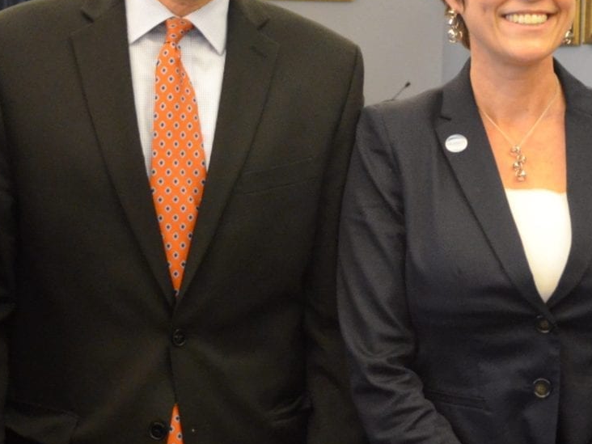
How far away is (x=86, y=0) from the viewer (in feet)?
7.48

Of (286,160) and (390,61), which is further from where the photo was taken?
(390,61)

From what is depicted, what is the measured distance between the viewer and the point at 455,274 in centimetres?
211

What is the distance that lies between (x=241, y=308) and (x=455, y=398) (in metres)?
0.34

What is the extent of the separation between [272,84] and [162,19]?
199mm

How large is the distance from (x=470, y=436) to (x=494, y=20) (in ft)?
2.02

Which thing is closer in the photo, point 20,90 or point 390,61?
point 20,90

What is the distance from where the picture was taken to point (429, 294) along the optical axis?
6.98ft

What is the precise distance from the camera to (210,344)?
2.17 m

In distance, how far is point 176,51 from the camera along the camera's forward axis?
224cm

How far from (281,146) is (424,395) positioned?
1.40 ft

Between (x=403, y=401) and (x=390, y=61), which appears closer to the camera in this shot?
(x=403, y=401)

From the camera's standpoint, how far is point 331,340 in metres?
2.25

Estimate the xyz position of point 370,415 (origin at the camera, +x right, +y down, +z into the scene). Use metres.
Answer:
(0.11, 0.28, 2.12)

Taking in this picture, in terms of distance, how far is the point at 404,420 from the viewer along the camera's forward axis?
2.09m

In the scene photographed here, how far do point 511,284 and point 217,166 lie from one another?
462 mm

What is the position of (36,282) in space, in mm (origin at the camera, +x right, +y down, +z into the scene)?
(-388, 90, 2182)

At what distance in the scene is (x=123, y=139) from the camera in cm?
216

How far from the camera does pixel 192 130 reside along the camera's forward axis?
221cm

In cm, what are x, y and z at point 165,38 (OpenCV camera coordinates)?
(-20, -29, 226)

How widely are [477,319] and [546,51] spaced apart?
0.41 meters
